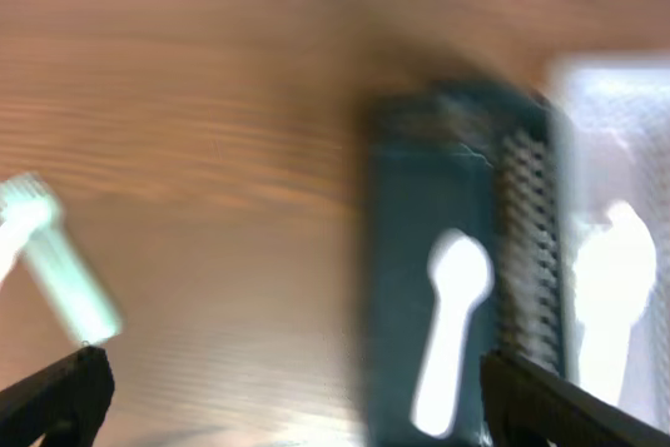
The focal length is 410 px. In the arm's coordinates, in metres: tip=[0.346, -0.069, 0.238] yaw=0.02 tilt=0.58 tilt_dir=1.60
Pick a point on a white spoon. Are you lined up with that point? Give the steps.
White spoon: pixel (458, 264)
Where the gripper would land: (291, 302)
Offset right in the image ≈ 0.139 m
Offset up in the image ≈ 0.032 m
Image right, in the arm's axes = (cos(yaw), sin(yaw)) = (cos(0.02), sin(0.02)) = (1.000, 0.020)
Image up, in the arm's axes = (-sin(yaw), cos(yaw)) = (-0.020, 1.000)
Move = offset right * image right + offset up * image up = 0.139 * (1.000, 0.020) + 0.032 * (-0.020, 1.000) = (0.138, 0.035) m
Target = tip + move = (0.346, -0.069) + (0.138, 0.035) = (0.484, -0.034) m
Distance to move = sqrt(0.138^2 + 0.035^2) = 0.142 m
Lined up (within 0.02 m)? 0.142 >= 0.02, so no
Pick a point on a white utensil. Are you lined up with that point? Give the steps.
White utensil: pixel (615, 267)
Where the gripper would land: (291, 302)
Offset right in the image ≈ 0.270 m
Offset up in the image ≈ 0.032 m
Image right, in the arm's axes = (cos(yaw), sin(yaw)) = (cos(0.02), sin(0.02)) = (1.000, 0.020)
Image up, in the arm's axes = (-sin(yaw), cos(yaw)) = (-0.020, 1.000)
Move = offset right * image right + offset up * image up = 0.270 * (1.000, 0.020) + 0.032 * (-0.020, 1.000) = (0.269, 0.037) m
Target = tip + move = (0.346, -0.069) + (0.269, 0.037) = (0.615, -0.032) m
Distance to move = sqrt(0.269^2 + 0.037^2) = 0.272 m
Lined up (within 0.02 m)? 0.272 >= 0.02, so no
